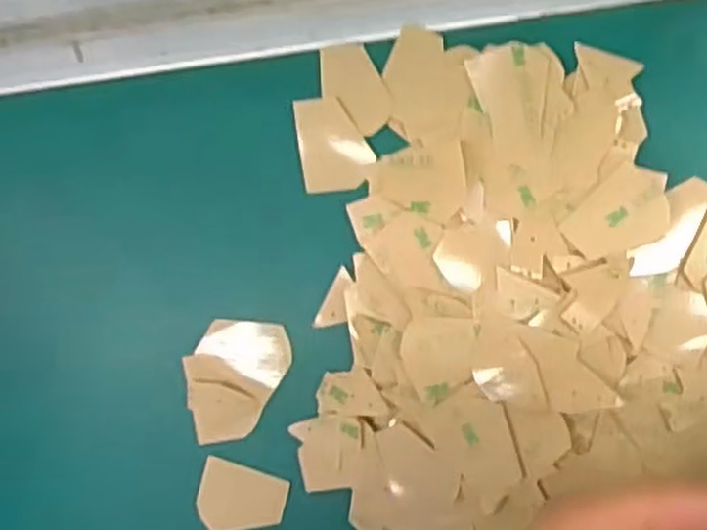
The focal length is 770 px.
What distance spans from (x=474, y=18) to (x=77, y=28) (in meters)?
0.137

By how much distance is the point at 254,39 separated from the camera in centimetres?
25.5

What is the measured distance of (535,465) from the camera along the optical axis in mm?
228

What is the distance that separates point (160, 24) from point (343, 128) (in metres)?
0.074

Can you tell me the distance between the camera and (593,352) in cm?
22.1

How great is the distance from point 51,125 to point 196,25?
0.245m

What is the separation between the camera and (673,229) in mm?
214

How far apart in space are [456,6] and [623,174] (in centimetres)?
7.5

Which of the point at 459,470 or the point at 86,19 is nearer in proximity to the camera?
the point at 459,470

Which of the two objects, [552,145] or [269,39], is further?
[269,39]

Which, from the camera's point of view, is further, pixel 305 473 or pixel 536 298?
pixel 305 473

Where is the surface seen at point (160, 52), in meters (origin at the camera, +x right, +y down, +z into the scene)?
(-0.063, -0.072, 0.268)

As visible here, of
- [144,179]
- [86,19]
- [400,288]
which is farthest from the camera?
[144,179]

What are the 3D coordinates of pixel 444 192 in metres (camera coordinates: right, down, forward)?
(0.029, -0.022, 0.233)

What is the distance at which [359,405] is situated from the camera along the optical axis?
9.79 inches

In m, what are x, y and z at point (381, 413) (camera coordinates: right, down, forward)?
(0.010, 0.046, 0.245)

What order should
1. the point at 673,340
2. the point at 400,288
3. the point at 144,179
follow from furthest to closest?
the point at 144,179, the point at 400,288, the point at 673,340

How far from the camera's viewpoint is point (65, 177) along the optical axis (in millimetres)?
496

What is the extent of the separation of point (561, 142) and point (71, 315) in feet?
1.243

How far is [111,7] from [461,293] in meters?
0.155

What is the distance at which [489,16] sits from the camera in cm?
23.2

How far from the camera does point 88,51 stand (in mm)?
277

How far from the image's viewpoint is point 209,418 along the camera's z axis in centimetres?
26.9
